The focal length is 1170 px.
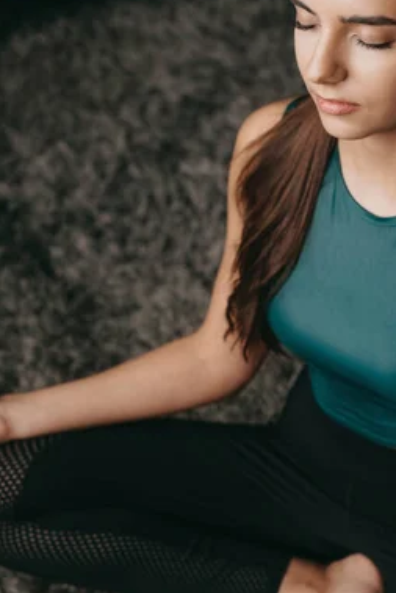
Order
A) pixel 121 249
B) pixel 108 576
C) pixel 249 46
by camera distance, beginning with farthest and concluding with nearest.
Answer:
pixel 249 46 → pixel 121 249 → pixel 108 576

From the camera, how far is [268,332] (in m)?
1.27

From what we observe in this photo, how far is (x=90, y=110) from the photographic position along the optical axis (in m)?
2.16

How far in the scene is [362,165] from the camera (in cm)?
110

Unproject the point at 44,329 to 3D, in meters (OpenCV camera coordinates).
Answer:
(-0.23, 0.05, 1.75)

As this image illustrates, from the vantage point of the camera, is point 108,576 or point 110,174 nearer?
point 108,576

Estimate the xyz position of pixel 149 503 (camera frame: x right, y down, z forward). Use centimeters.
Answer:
(-5, 23, 131)

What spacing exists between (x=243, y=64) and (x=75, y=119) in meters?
0.35

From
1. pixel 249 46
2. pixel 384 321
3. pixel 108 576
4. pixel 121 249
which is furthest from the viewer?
pixel 249 46

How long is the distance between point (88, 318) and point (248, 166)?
661 mm

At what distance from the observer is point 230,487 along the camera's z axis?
129 centimetres

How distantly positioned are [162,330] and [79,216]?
0.31 metres

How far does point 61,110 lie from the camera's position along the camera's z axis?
85.2 inches

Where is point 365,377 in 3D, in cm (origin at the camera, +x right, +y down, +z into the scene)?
(16, 8, 115)

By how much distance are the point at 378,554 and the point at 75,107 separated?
1.19m

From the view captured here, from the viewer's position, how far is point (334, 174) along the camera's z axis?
1.13 m

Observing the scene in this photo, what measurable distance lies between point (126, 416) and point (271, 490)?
0.59ft

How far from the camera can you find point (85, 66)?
7.43ft

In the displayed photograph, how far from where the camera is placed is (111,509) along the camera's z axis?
4.24 ft

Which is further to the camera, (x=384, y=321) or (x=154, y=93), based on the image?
(x=154, y=93)

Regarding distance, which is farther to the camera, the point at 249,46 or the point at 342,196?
the point at 249,46

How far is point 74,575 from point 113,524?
92 mm

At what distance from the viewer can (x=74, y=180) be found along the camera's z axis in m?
2.02
